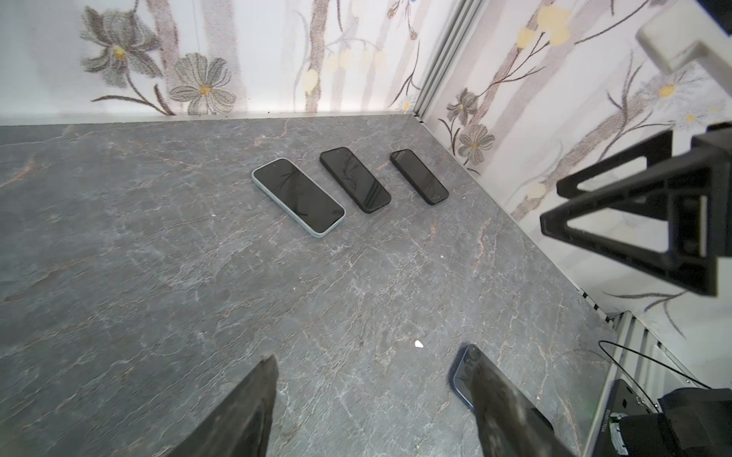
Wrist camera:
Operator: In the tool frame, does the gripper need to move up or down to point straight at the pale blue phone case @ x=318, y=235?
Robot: down
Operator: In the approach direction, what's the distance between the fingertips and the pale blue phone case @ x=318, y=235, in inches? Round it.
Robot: approximately 11 in
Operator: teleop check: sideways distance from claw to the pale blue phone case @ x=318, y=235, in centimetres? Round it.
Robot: 8 cm left
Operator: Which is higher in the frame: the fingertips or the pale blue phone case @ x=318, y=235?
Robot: the pale blue phone case @ x=318, y=235
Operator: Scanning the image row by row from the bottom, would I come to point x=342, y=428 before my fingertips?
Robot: yes
